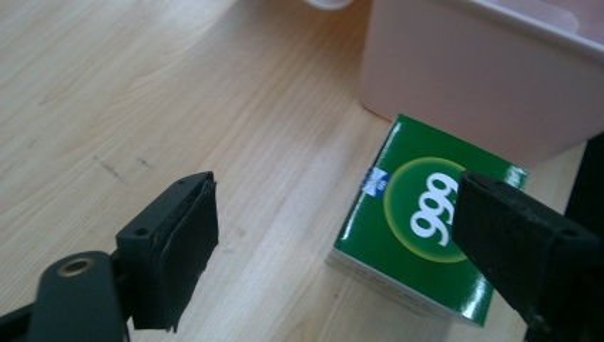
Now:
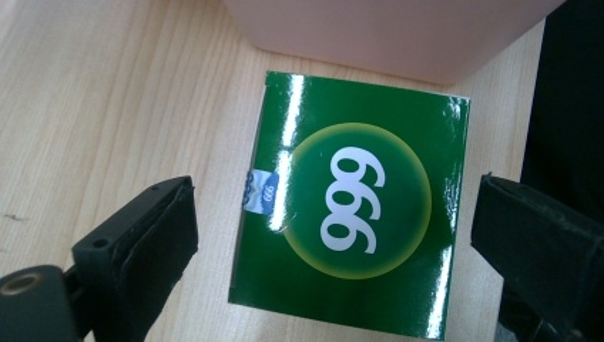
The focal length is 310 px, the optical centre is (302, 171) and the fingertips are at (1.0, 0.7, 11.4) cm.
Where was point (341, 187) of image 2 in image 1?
[431, 196]
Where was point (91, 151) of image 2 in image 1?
[219, 136]
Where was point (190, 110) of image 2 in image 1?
[301, 132]
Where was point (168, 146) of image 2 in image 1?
[277, 150]
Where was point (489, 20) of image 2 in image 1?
[545, 130]
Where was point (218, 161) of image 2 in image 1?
[313, 172]
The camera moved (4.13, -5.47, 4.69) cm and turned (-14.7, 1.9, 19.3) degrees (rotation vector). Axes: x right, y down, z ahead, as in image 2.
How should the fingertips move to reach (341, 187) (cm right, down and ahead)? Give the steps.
Same point in image 1: (431, 196)
Lens distortion: small
Corrected for the turn = (431, 196) rotated by (14.7, -1.9, -19.3) degrees = (410, 74)
Shift in y = 74 − 187 = -113 px
Pixels from centre = 74 − 171 = -97 px
Depth = (focal length × move down − pixels from centre × move ahead) / shift = (310 × (-5.47) − (-97) × 4.69) / (-113) = (-1695.7 − (-454.93)) / (-113) = -1240.77 / (-113) = 11.0 cm
Right of the camera = (x − centre x) × depth / focal length = (341 − 302) × 11.0 / 310 = 1.4 cm
Down from the camera = (y − centre y) × depth / focal length = (187 − 171) × 11.0 / 310 = 0.6 cm
From the fingertips = (right, down, depth) − fingertips = (1.4, 0.6, 11.0) − (1.0, 0.7, 11.4) = (0.4, -0.1, -0.4) cm
Between the fingers? yes
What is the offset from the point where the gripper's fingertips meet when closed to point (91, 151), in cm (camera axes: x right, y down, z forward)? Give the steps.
Same point in image 1: (219, 136)
Lens distortion: small
Corrected for the turn = (219, 136) rotated by (14.7, -1.9, -19.3) degrees = (182, 86)
Shift in x = 182 − 91 = 91 px
Pixels from centre = 182 − 302 = -120 px
Depth = (focal length × move right − pixels from centre × move ahead) / shift = (310 × 4.13 − (-120) × 4.69) / 91 = (1280.3 − (-562.8)) / 91 = 1843.1 / 91 = 20.3 cm
Right of the camera = (x − centre x) × depth / focal length = (91 − 302) × 20.3 / 310 = -13.8 cm
Down from the camera = (y − centre y) × depth / focal length = (151 − 171) × 20.3 / 310 = -1.3 cm
From the fingertips = (right, down, depth) − fingertips = (-13.8, -1.3, 20.3) − (1.0, 0.7, 11.4) = (-14.8, -2.0, 8.9) cm
Between the fingers? no
